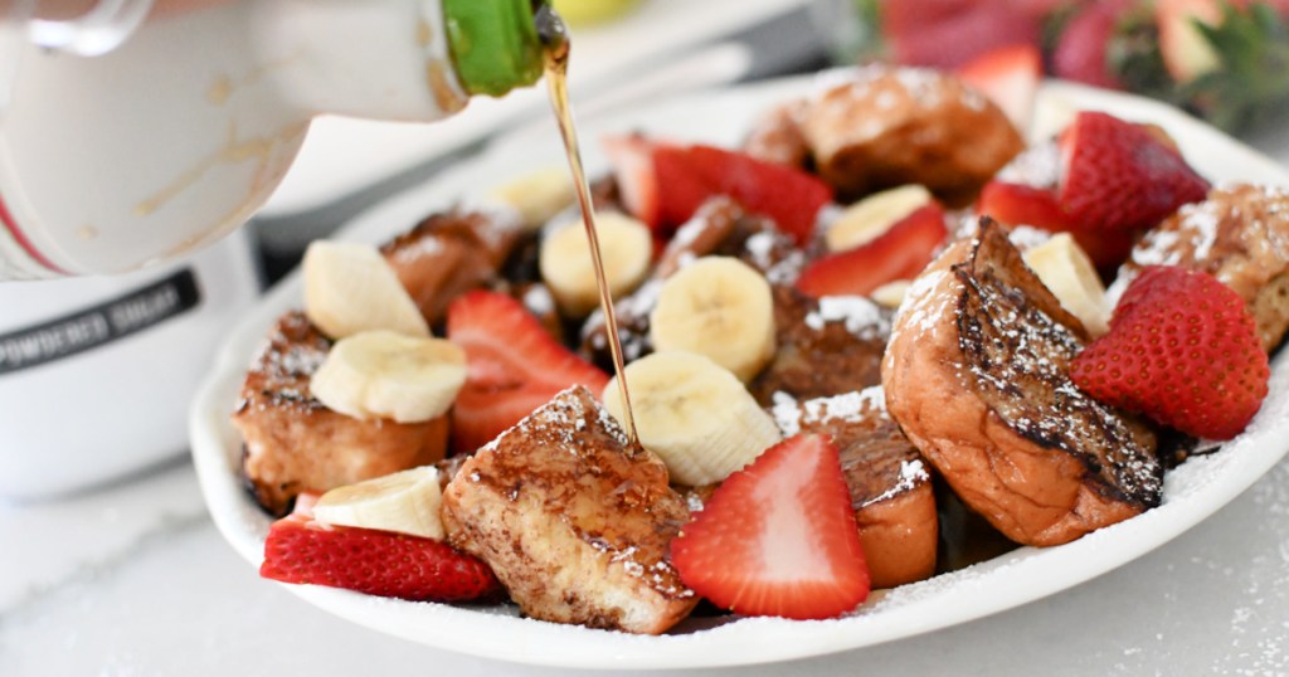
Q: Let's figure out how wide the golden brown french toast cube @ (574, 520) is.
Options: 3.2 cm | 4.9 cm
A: 4.9 cm
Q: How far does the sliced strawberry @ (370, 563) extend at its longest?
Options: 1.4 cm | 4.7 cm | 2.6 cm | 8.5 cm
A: 4.7 cm
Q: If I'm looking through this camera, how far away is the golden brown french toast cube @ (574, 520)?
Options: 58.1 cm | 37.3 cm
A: 37.3 cm
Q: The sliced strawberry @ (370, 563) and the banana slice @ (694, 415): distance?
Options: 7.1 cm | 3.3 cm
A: 7.1 cm
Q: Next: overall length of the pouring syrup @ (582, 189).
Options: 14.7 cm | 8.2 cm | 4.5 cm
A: 8.2 cm
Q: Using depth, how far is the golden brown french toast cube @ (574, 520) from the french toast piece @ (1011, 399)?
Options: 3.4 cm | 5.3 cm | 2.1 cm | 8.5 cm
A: 8.5 cm
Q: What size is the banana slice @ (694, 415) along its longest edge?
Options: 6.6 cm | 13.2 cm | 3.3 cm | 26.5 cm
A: 3.3 cm
